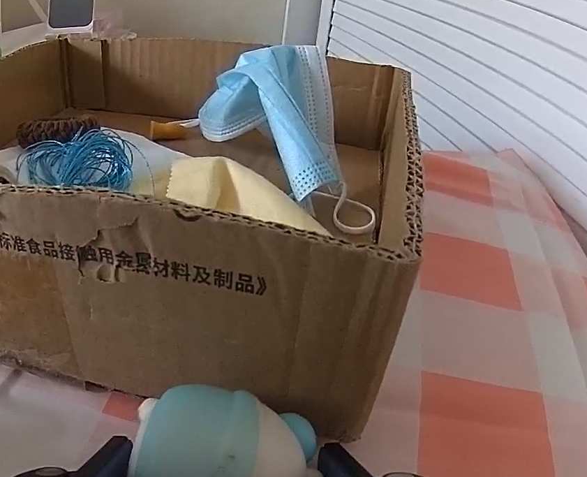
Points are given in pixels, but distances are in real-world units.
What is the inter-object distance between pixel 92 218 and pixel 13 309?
5.5cm

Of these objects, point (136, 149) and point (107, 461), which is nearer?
point (107, 461)

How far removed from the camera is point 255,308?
136 mm

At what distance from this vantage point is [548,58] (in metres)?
0.40

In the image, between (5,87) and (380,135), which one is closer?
(5,87)

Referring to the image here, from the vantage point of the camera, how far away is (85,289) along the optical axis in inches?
5.62

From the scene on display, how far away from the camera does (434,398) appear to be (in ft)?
0.63

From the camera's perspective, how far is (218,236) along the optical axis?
0.13 m

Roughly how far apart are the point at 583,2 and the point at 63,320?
1.430 ft

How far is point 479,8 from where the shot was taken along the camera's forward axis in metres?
0.49

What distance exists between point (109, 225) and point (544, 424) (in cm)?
17.8

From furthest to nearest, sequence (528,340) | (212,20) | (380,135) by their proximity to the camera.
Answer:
(212,20) > (380,135) > (528,340)

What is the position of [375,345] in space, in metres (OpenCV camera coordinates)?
(0.022, 0.028, 0.136)

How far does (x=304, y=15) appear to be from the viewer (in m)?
0.93

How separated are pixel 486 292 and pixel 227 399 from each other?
17.8 centimetres

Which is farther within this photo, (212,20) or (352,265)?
(212,20)

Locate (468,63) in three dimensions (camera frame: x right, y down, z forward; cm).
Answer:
(19.1, -19.3, 52.2)

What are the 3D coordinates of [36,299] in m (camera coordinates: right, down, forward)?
(-0.080, 0.017, 0.149)

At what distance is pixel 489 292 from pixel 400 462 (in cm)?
12.3

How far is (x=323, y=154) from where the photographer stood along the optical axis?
0.24 meters

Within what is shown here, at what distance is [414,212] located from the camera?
14.9 cm

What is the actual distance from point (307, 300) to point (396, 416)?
7.8 cm

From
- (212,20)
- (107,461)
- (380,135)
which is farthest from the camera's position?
(212,20)
